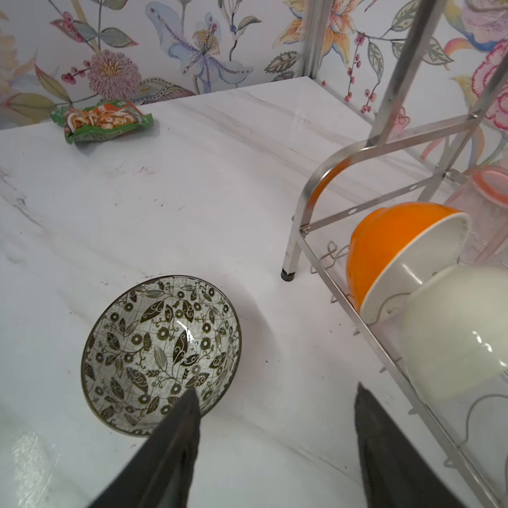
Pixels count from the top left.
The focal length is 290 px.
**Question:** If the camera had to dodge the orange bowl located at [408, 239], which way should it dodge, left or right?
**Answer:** left

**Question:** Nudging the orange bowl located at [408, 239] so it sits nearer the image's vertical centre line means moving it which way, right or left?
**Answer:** left

